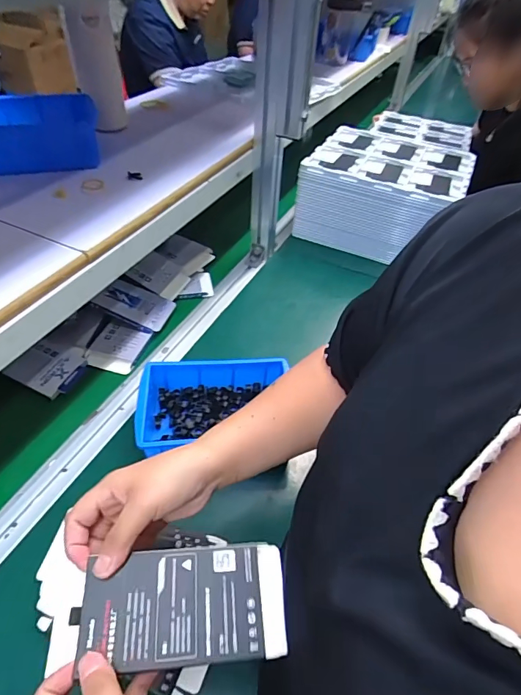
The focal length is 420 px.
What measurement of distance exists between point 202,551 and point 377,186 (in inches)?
28.70

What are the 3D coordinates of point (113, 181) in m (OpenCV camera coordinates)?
(-0.206, -0.232, 0.589)

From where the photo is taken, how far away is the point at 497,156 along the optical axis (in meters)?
1.079

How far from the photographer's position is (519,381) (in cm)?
19.1

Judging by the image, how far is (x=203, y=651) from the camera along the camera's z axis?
0.989 feet

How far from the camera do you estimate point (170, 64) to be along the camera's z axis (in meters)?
1.473

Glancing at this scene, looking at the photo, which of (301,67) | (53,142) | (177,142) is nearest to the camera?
(53,142)

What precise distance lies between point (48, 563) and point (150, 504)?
0.205m

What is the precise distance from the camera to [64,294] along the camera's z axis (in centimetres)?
46.4

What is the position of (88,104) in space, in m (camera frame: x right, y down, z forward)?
(-0.256, -0.361, 0.626)

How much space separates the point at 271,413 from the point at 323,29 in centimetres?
115.2

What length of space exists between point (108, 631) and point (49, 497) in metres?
0.249

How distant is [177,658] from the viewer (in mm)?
297

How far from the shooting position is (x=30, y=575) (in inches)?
17.04

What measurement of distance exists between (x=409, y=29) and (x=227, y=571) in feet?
6.410

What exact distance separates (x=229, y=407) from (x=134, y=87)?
139.3 centimetres

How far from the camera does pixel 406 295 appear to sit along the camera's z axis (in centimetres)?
26.0

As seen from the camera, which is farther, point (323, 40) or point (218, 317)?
point (323, 40)

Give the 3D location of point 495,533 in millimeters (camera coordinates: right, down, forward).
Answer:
(105, 83, 188)

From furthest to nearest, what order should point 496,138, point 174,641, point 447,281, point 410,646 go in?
point 496,138
point 174,641
point 447,281
point 410,646

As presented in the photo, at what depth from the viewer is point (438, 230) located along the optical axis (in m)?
0.266

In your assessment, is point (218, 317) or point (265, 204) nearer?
point (218, 317)
